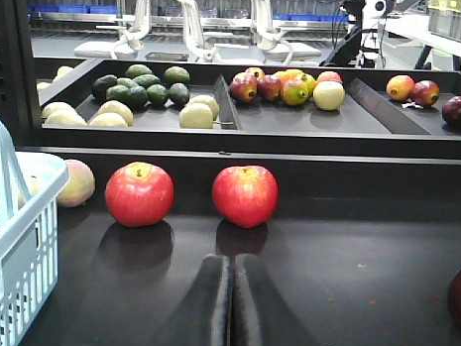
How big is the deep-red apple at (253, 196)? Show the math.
Physical size ≈ 9.5 cm
Edges: (212, 196), (277, 196)
Apparent size = 277 − 212 = 65 px
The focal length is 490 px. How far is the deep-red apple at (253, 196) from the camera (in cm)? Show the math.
Distance = focal length × physical size ÷ apparent size = 490 × 9.5 ÷ 65 = 71.6 cm
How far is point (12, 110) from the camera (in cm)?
81.6
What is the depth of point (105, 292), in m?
0.575
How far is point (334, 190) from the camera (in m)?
0.834
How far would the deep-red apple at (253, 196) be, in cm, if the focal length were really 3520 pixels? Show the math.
Distance = focal length × physical size ÷ apparent size = 3520 × 9.5 ÷ 65 = 514.5 cm
